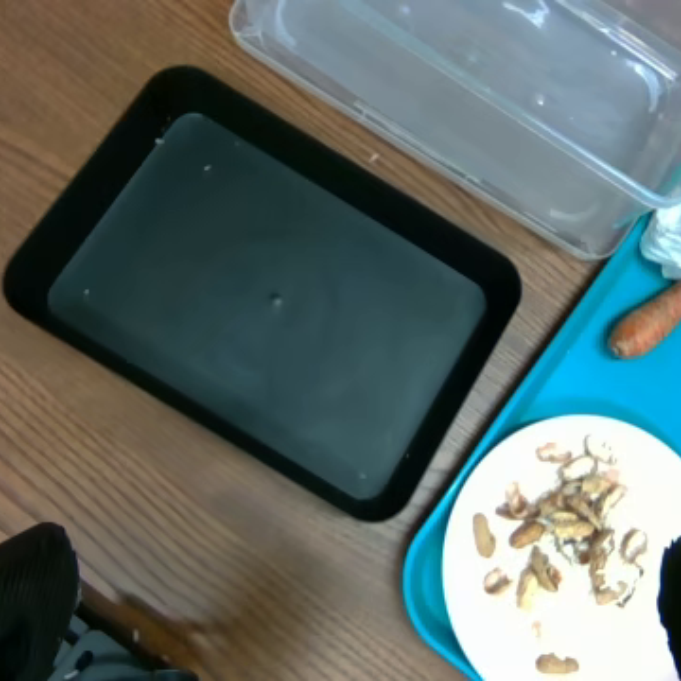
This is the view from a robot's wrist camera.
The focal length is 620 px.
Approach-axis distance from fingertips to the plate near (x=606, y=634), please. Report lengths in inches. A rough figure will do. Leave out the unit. 8
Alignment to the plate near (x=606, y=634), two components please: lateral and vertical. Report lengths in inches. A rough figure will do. 6 to the right, then 10 down
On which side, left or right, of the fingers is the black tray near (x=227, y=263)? left
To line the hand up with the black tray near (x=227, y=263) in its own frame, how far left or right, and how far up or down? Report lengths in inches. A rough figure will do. 4 to the left, then 2 down
